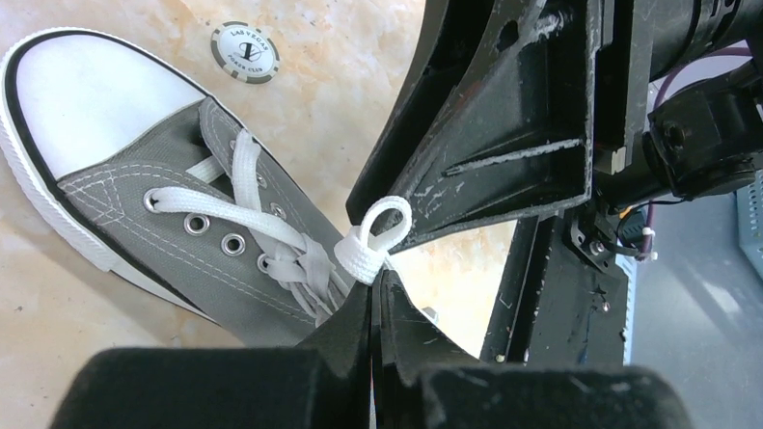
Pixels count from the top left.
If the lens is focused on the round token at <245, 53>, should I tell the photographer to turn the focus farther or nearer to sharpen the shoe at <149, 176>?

nearer

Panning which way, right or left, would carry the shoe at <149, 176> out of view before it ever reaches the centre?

right

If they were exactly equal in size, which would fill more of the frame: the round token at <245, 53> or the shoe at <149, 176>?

the shoe

